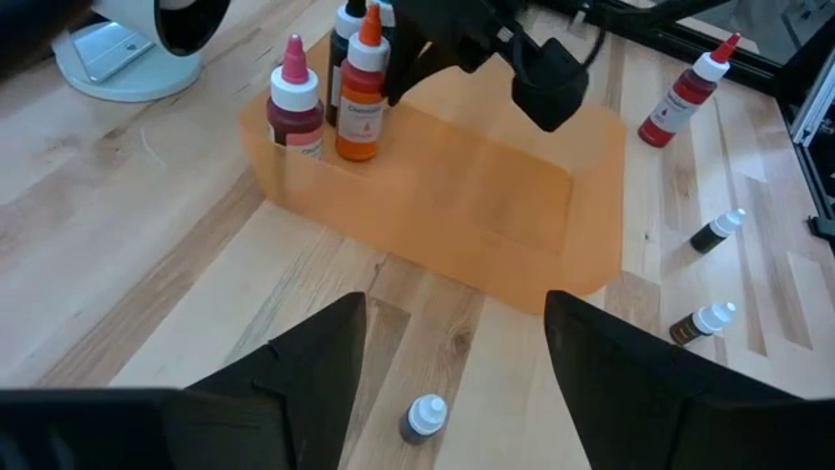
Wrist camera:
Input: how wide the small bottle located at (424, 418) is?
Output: 0.7 inches
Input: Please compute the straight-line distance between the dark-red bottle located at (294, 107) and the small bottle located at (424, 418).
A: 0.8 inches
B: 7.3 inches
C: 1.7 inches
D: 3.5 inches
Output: B
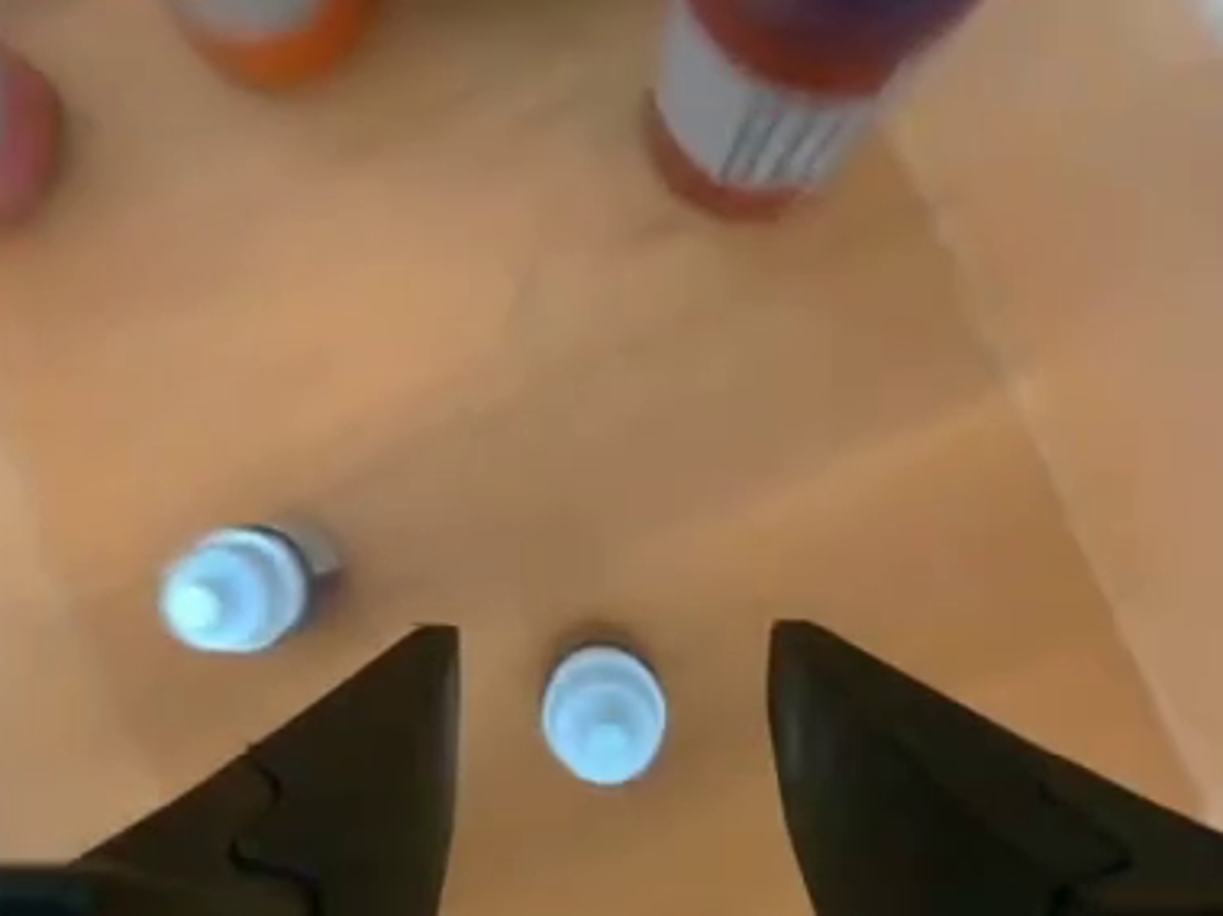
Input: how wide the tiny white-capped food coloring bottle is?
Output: 0.7 inches
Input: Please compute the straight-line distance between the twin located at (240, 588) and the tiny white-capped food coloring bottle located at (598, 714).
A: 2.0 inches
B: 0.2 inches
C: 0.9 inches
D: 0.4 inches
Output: A
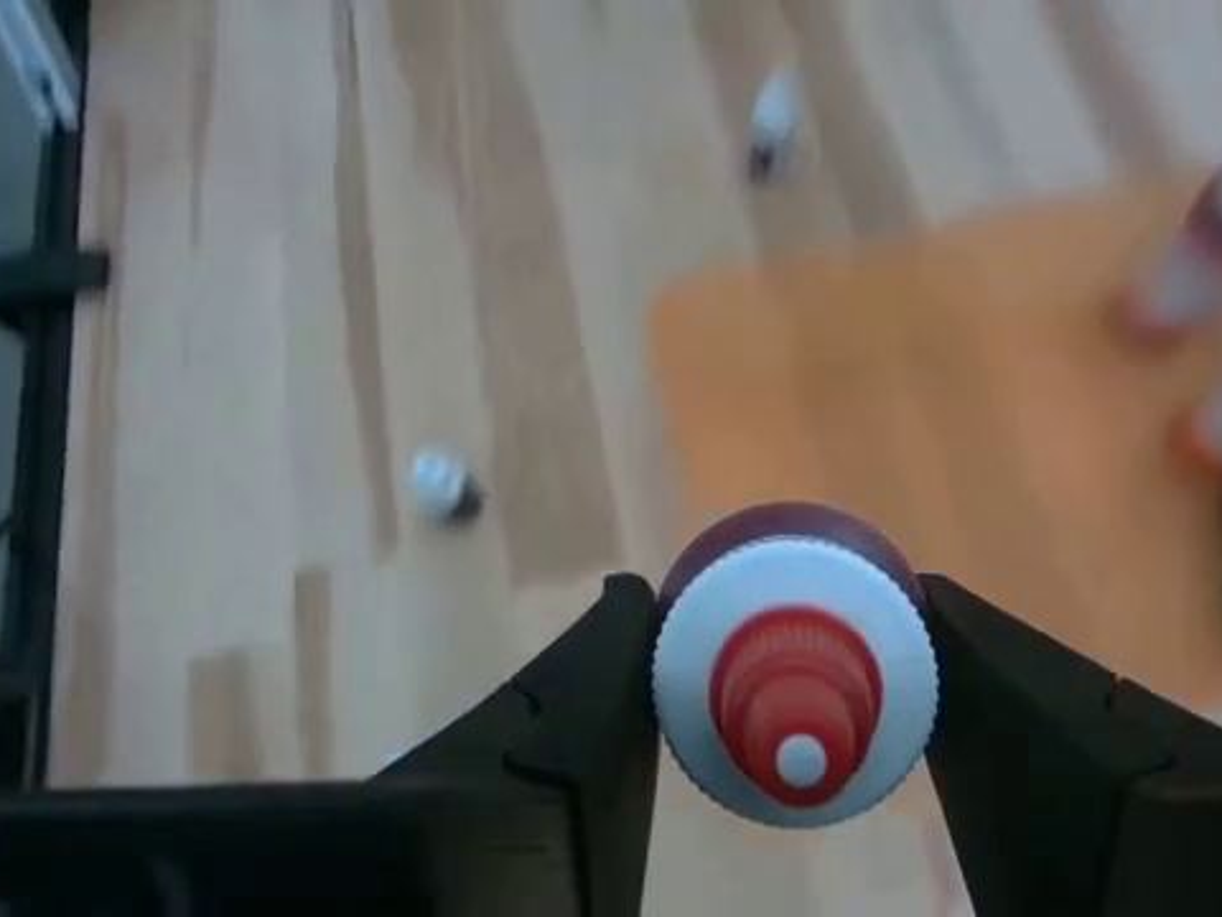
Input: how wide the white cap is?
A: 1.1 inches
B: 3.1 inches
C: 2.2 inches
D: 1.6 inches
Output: A
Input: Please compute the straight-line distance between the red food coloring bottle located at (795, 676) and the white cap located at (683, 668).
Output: 0.5 inches
